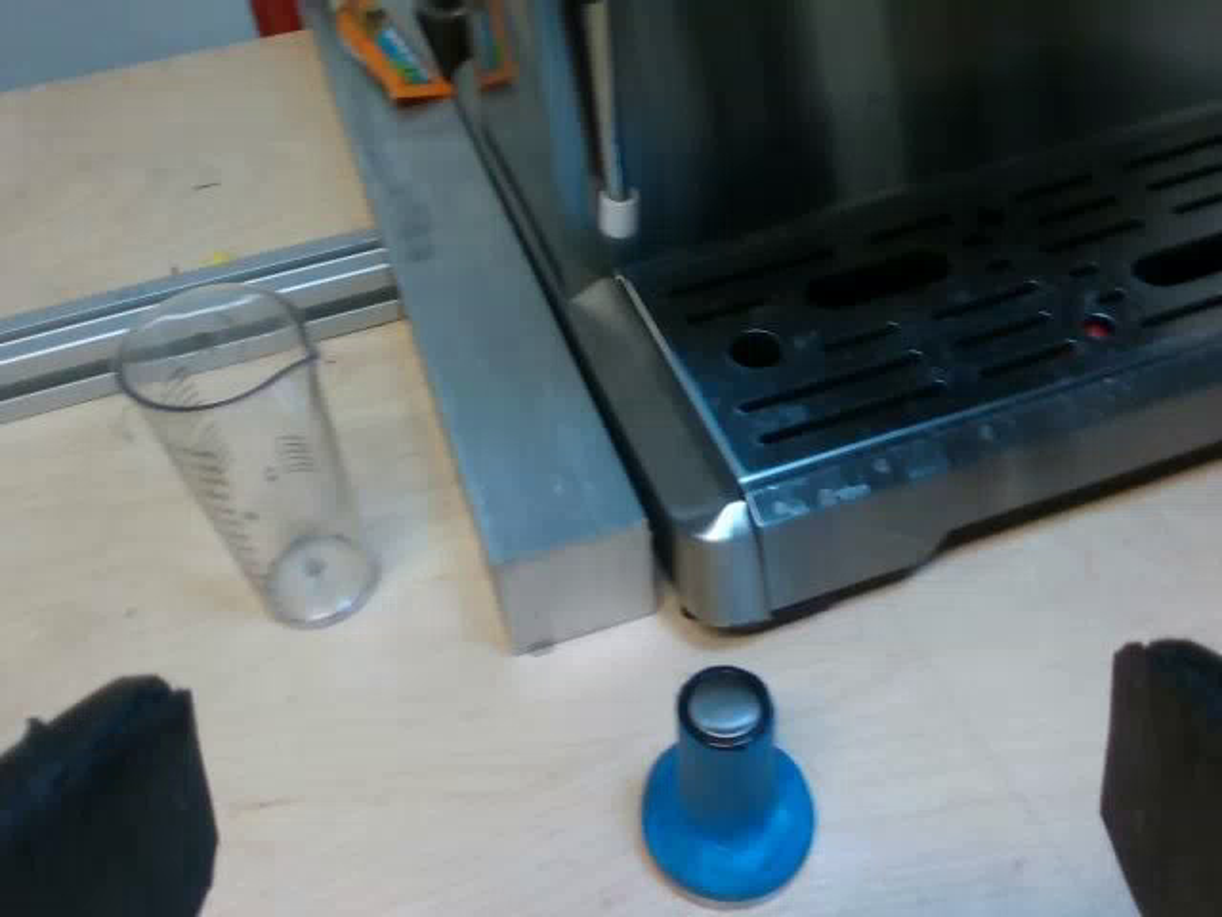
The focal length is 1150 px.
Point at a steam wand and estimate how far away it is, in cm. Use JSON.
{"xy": [608, 115], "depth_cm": 38.1}
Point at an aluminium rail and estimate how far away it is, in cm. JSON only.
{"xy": [73, 352], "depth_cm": 46.8}
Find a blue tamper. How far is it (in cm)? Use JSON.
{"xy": [726, 793], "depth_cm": 30.2}
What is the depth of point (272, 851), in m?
0.350
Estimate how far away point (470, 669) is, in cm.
38.8
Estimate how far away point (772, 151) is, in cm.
41.8
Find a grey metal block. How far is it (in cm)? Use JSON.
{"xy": [516, 440], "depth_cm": 38.5}
